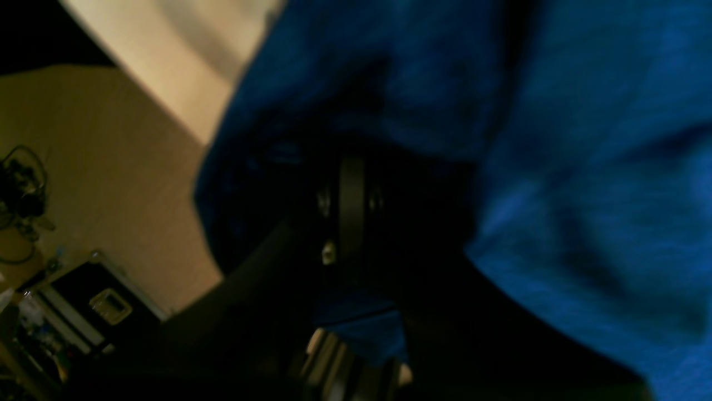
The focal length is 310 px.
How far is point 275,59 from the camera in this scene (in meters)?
0.10

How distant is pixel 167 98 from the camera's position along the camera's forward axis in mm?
133

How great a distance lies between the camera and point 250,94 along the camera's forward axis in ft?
0.34

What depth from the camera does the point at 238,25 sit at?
0.11 metres

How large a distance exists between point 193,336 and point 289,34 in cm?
8.7

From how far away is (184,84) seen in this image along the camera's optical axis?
12.8 cm

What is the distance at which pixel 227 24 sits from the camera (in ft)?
0.37

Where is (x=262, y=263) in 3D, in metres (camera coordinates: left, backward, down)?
(0.022, -0.070, 0.014)

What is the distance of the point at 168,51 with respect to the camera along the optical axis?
0.407 feet

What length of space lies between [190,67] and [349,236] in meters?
0.10

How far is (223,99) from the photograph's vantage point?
12.6 centimetres

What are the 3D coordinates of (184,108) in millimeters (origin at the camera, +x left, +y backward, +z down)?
(75, -133, -40)

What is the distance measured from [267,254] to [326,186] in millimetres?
32

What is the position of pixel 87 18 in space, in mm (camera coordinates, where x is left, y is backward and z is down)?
(114, -127, -78)

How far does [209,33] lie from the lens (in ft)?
0.38
